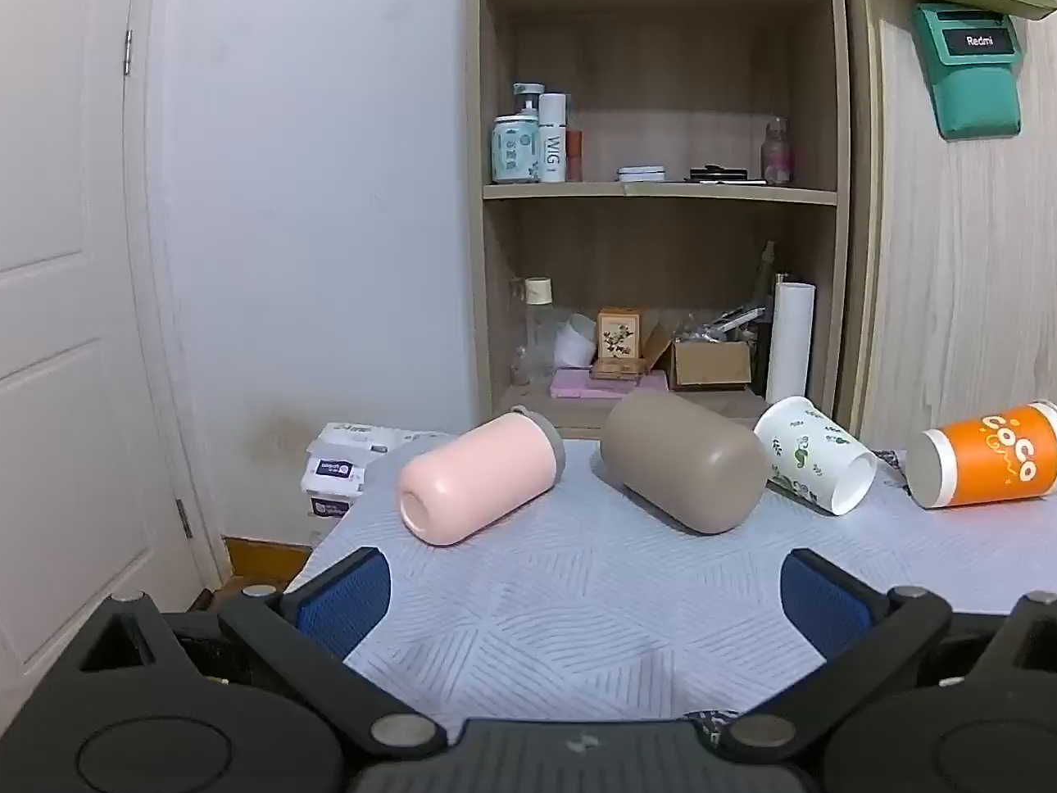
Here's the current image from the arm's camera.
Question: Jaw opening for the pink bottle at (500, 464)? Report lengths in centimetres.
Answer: About 5.7 centimetres.

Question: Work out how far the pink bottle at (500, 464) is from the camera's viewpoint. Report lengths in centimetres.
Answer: Looks like 38.2 centimetres.

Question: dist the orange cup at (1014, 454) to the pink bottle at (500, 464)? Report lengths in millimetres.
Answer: Roughly 377 millimetres.

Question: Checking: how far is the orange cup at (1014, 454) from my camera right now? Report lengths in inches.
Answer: Maybe 14.6 inches.

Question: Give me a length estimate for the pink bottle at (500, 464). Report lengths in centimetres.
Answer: 12.0 centimetres.

